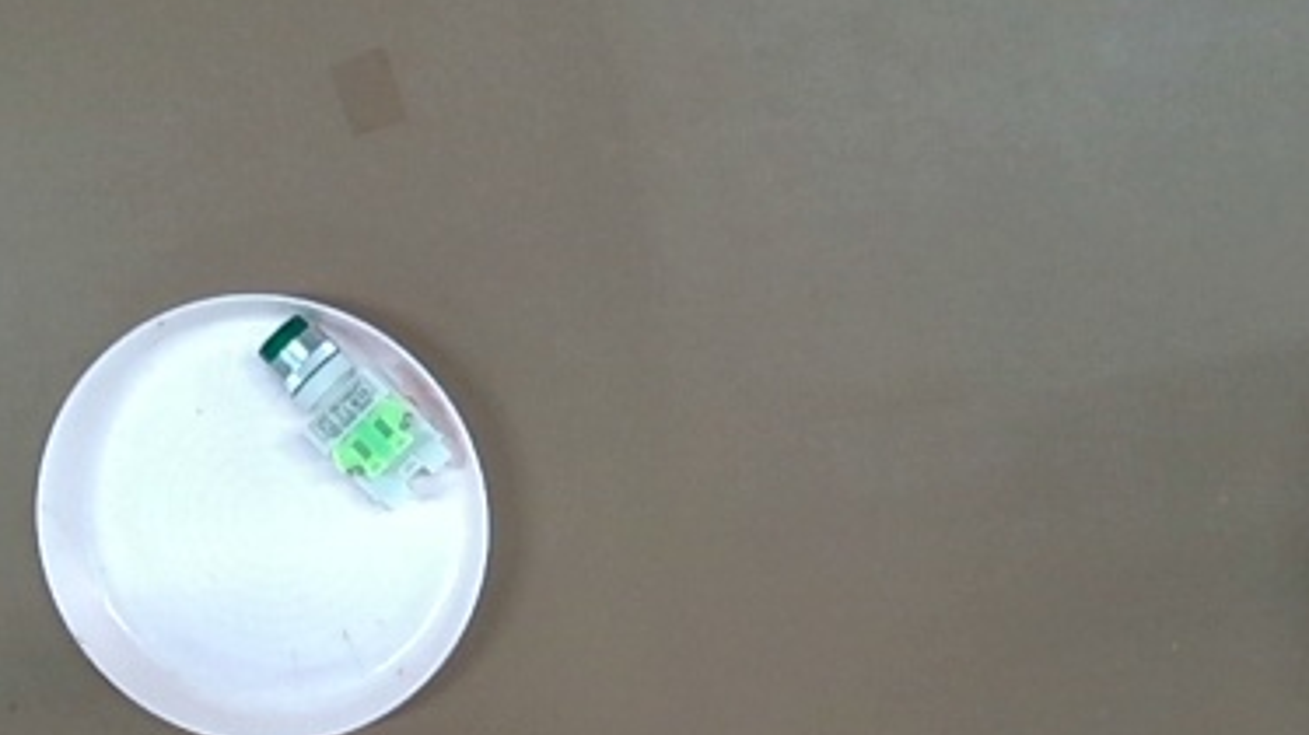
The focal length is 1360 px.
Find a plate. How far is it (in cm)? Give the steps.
Location: (225, 600)
Edges: (100, 357), (424, 682)
Apparent size = √((424 - 100)² + (682 - 357)²) = 459 px
Physical size ≈ 18.6 cm
Depth = focal length × physical size / apparent size = 1360 × 18.6 / 459 = 55.1 cm
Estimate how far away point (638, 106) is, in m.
0.533
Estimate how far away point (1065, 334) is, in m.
0.536
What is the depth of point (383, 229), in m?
0.546
